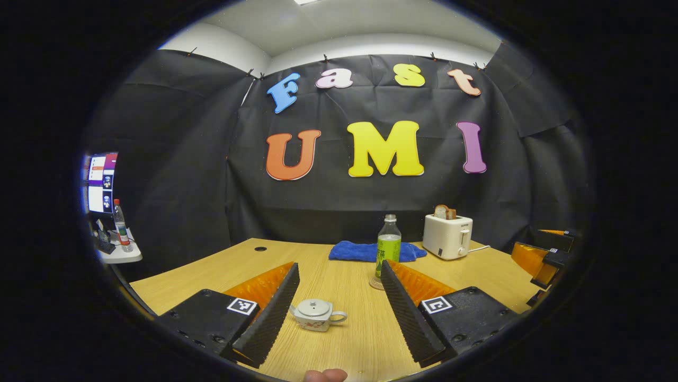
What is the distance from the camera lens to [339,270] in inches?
18.19

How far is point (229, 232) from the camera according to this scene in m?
0.797

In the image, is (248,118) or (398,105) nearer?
(398,105)

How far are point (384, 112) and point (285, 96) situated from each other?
0.614 meters

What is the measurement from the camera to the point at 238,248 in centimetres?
59.4

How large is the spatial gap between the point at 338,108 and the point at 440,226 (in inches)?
30.21

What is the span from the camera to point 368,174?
0.713 metres

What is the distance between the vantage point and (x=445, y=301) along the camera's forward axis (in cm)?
5.9

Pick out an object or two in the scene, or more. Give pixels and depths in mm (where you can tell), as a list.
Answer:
- water bottle (388, 246)
- white toaster (447, 236): 436 mm
- blue cloth (366, 251): 566 mm
- round coaster (376, 284): 361 mm
- teapot (317, 314): 187 mm
- wooden table (339, 276): 422 mm

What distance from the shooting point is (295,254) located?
1.918 ft

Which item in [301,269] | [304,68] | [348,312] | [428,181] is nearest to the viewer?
[348,312]

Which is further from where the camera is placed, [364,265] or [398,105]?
[398,105]

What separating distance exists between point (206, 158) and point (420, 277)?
1017 mm

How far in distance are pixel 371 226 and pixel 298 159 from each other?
492 millimetres

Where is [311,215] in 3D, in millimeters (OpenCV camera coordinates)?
(-125, 104, 740)

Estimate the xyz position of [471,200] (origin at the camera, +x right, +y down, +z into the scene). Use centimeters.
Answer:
(60.9, 2.7, 60.9)

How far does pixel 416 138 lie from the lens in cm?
67.3

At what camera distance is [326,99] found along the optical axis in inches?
30.99
